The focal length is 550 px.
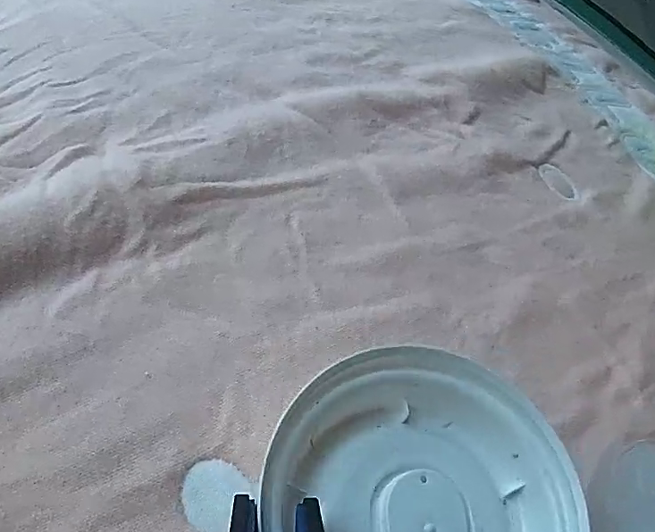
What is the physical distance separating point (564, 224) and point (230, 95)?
16.3 centimetres

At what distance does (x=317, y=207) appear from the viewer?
0.20 m

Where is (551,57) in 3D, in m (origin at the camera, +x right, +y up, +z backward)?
(0.186, 0.179, -0.409)

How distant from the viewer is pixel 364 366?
0.459 ft

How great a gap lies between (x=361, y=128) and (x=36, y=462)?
0.19 m

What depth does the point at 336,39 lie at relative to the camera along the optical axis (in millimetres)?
296

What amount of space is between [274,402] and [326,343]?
0.03m

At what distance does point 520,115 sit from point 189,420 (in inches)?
10.30

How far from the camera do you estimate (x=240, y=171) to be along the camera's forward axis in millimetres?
202

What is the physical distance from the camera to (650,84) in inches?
18.63

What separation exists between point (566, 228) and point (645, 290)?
0.05 metres

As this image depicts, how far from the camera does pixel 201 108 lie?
0.727ft

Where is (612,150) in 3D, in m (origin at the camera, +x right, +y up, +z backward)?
(0.188, 0.084, -0.325)

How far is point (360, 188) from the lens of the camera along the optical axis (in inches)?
8.48

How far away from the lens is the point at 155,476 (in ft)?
0.41

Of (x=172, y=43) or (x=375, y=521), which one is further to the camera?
(x=172, y=43)

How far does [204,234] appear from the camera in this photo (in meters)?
0.18

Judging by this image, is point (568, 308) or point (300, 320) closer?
point (300, 320)

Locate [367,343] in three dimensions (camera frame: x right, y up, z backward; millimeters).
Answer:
(13, -24, -170)

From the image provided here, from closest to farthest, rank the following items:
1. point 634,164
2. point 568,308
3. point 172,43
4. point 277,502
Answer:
point 277,502 → point 568,308 → point 172,43 → point 634,164

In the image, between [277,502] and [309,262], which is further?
[309,262]

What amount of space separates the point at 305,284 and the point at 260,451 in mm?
59

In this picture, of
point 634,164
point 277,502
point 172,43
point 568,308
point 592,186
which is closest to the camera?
point 277,502
